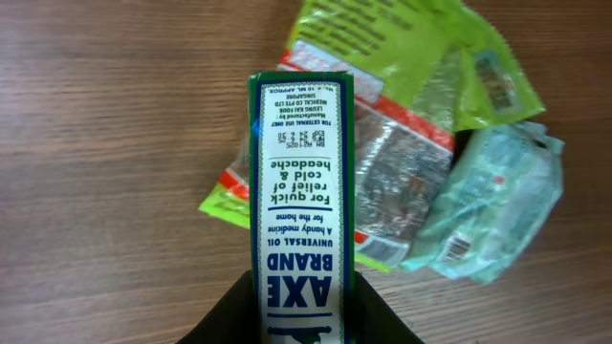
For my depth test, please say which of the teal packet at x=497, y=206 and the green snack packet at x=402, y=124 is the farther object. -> The teal packet
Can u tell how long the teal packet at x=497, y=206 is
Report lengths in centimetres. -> Approx. 12.1 cm
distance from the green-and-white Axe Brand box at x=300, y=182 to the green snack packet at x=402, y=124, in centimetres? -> Approx. 11.4 cm
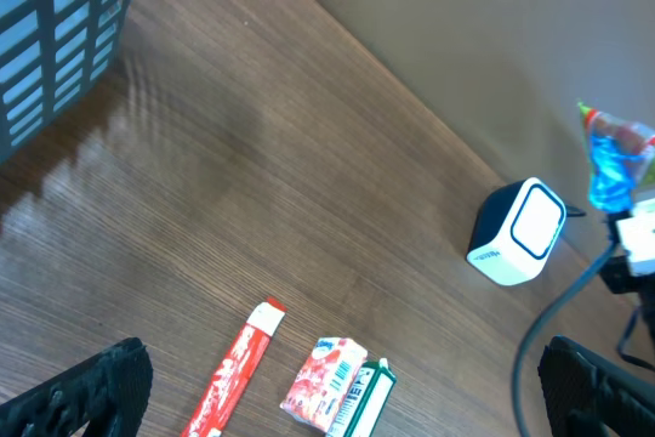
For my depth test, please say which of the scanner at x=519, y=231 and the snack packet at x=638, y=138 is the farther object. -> The scanner
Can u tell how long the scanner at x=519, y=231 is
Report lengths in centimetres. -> Approx. 14.4 cm
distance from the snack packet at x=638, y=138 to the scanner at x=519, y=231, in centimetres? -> Approx. 17.3 cm
